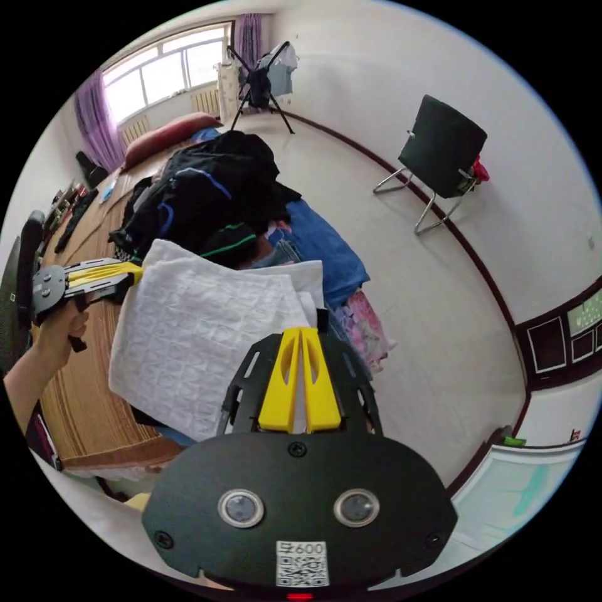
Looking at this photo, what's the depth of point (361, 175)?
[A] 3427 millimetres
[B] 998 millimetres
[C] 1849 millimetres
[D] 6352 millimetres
[C]
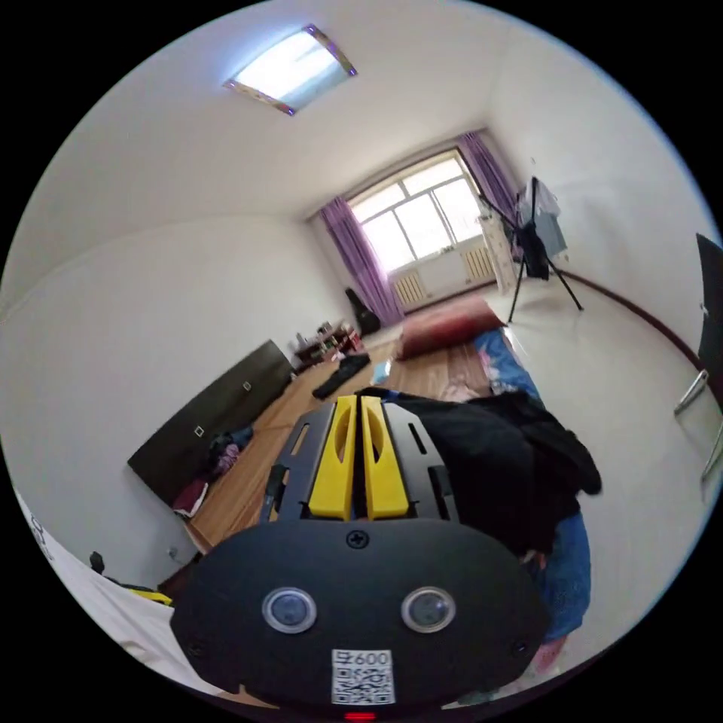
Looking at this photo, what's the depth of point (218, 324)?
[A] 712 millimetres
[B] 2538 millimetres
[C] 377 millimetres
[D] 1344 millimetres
[B]
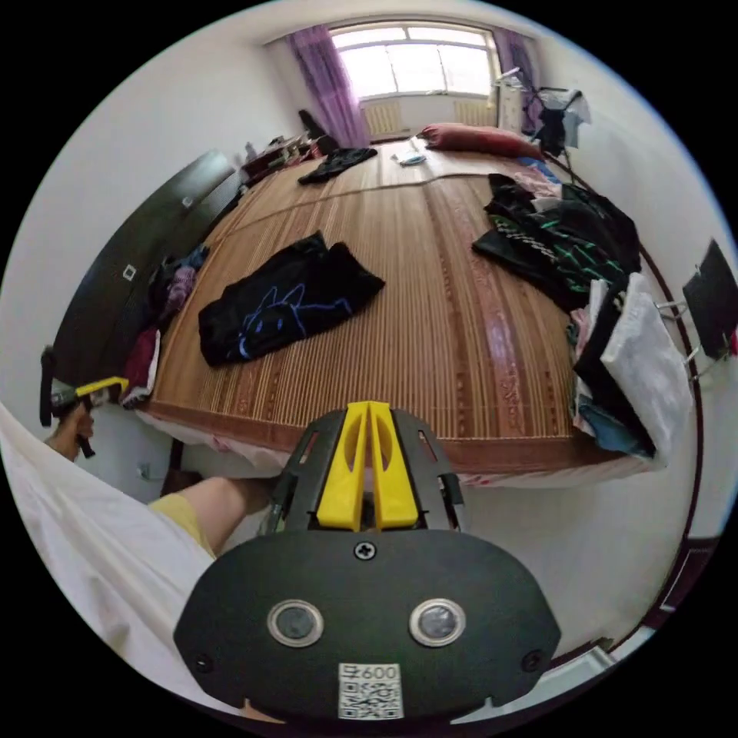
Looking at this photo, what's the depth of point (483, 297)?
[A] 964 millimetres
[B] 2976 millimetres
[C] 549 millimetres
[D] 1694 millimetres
[C]
